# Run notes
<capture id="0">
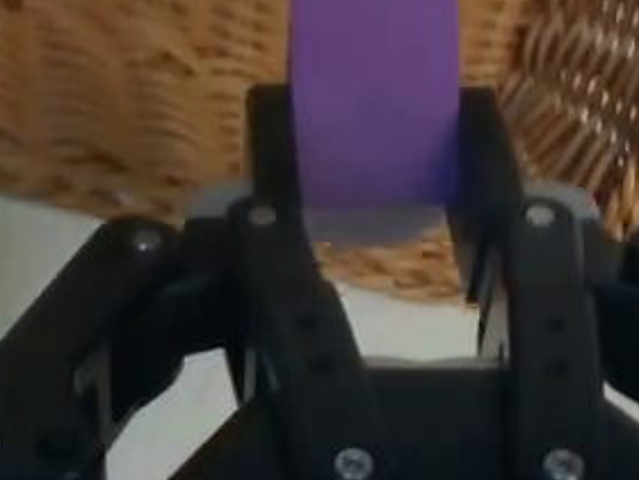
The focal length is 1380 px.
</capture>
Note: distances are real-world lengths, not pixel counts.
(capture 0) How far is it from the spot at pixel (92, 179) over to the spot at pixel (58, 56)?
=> 0.043 meters
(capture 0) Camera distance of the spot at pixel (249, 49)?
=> 0.383 meters
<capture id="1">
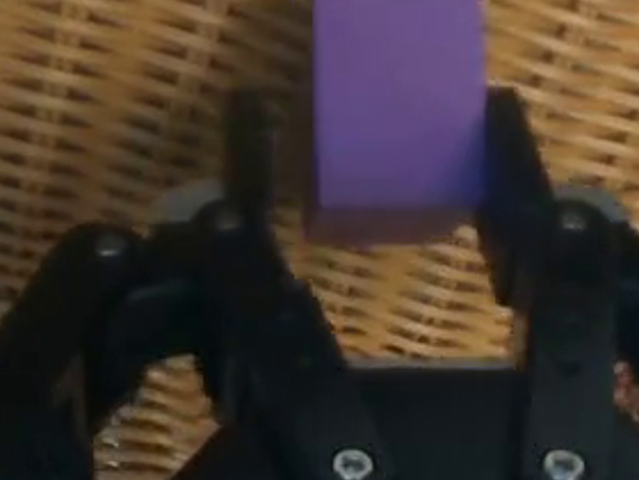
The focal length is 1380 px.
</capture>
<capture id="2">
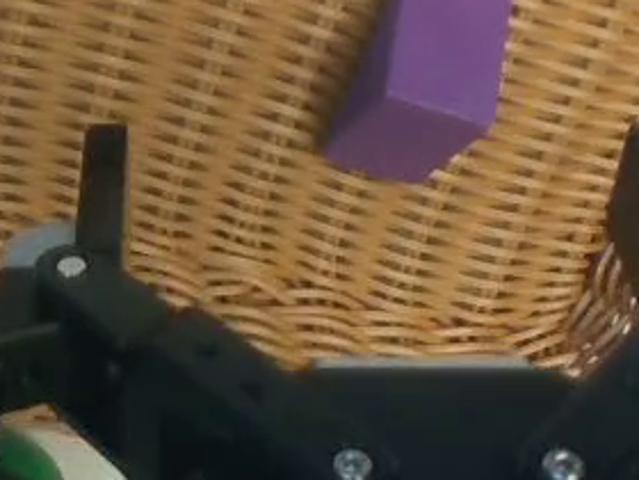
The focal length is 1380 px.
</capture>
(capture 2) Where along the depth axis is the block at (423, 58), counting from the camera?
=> 0.344 meters
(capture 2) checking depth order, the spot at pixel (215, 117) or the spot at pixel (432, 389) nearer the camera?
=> the spot at pixel (432, 389)
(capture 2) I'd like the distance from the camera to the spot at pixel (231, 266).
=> 0.391 meters
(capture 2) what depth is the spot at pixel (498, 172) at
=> 0.394 meters
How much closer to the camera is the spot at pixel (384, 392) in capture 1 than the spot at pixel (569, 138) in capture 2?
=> 0.238 meters
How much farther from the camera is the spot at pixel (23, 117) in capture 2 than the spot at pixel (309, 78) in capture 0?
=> 0.131 meters
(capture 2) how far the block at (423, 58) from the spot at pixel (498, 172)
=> 0.061 meters
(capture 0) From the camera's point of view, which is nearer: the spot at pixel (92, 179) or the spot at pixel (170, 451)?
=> the spot at pixel (92, 179)
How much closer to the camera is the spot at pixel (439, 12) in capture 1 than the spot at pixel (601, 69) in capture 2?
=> 0.154 meters
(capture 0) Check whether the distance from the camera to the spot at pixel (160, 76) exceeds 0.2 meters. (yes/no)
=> yes
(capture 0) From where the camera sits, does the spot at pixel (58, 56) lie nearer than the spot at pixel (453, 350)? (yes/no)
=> yes
